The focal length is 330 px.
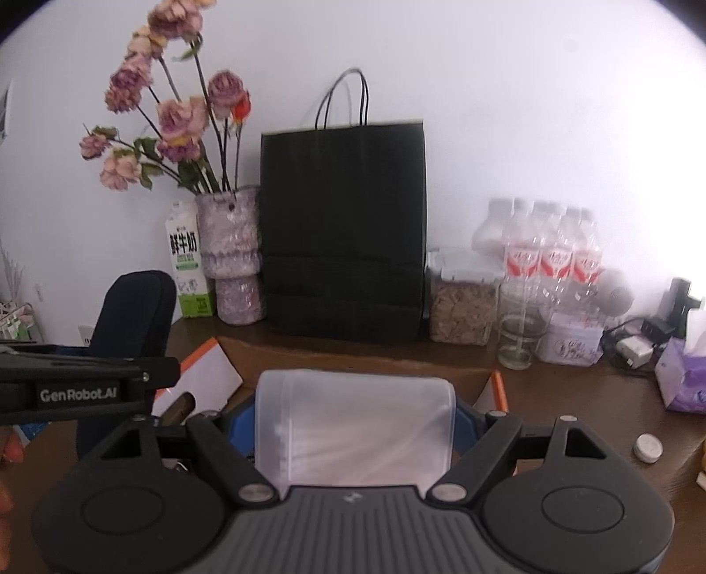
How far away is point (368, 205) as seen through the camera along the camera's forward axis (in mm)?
439

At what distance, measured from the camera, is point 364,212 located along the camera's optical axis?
1.458ft

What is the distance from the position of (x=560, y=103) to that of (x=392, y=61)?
0.950 ft

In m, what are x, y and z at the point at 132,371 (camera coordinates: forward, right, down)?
(0.114, -0.094, 0.022)

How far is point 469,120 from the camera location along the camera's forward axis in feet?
1.43

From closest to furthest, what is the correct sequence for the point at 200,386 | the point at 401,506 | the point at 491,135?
the point at 401,506
the point at 200,386
the point at 491,135

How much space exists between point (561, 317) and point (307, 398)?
463mm

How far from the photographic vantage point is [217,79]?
333 mm

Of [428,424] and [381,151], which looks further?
[381,151]

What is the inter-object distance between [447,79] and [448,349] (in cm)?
44.3

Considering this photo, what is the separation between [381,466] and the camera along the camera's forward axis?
110 millimetres

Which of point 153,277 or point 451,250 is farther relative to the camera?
point 451,250

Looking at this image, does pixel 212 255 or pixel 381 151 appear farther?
pixel 212 255

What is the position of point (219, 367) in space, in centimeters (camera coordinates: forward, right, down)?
(37.5, -16.5, 5.8)

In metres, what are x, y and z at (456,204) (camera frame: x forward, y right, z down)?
(0.508, 0.172, -0.193)

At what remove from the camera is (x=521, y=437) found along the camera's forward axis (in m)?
0.08

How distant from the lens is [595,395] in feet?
1.16

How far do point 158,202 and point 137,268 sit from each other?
0.21 m

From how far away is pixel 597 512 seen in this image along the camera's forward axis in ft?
0.13

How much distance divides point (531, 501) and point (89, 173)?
112.2 cm

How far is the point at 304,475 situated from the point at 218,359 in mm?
309

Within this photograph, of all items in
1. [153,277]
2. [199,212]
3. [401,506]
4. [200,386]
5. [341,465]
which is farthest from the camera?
[199,212]

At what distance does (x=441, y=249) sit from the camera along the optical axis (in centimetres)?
54.4
